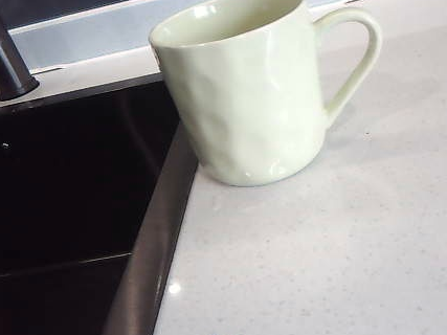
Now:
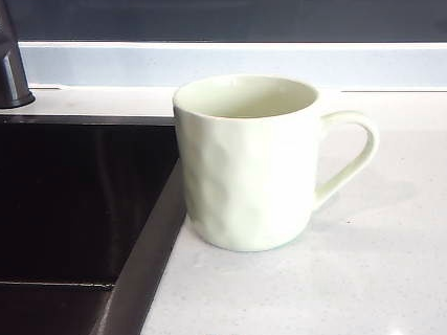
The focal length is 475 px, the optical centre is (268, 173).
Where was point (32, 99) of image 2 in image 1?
[37, 84]
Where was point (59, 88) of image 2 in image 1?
[60, 68]
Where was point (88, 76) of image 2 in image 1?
[85, 49]
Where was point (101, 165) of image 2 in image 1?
[115, 134]
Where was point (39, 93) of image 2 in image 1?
[42, 77]
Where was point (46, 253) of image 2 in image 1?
[88, 231]
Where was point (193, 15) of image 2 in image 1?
out of view
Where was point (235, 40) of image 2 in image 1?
out of view
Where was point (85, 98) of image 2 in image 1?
[87, 72]
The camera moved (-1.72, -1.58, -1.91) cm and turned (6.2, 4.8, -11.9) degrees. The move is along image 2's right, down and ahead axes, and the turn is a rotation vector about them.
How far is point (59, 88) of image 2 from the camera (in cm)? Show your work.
In image 1: (60, 68)
Lens distortion: small
With the camera's turn undone = (60, 68) rotated by (-6.2, -4.8, 11.9) degrees = (38, 72)
Disparity in x = 38 - 59 = -21 px
Pixels from centre = 38 - 268 = -230 px
Depth = (focal length × move right - pixels from centre × move ahead) / disparity = (475 × (-1.72) - (-230) × (-1.91)) / (-21) = (-817 - 439.3) / (-21) = -1256.3 / (-21) = 59.8 cm
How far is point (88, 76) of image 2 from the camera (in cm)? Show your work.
In image 1: (85, 49)
Lens distortion: small
With the camera's turn undone = (85, 49) rotated by (-6.2, -4.8, 11.9) degrees = (68, 60)
Disparity in x = 68 - 88 = -20 px
Pixels from centre = 68 - 268 = -200 px
Depth = (focal length × move right - pixels from centre × move ahead) / disparity = (475 × (-1.72) - (-200) × (-1.91)) / (-20) = (-817 - 382) / (-20) = -1199 / (-20) = 60.0 cm
